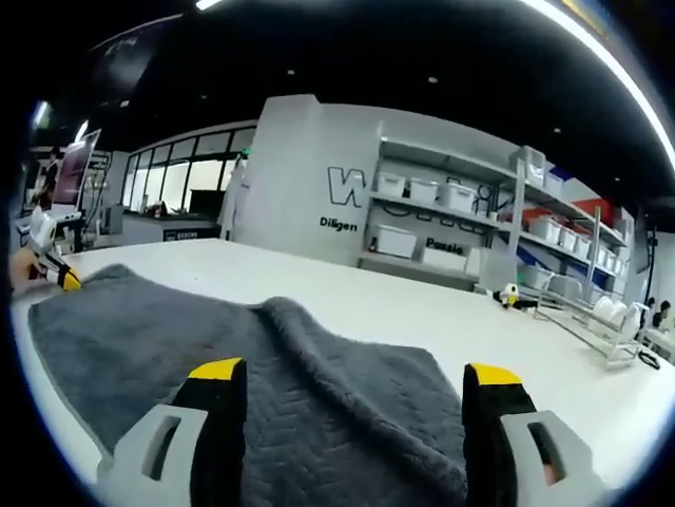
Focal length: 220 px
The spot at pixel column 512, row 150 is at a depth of 2.18 meters.
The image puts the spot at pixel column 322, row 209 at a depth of 2.64 meters.
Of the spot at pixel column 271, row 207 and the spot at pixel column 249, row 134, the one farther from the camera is the spot at pixel column 249, row 134.
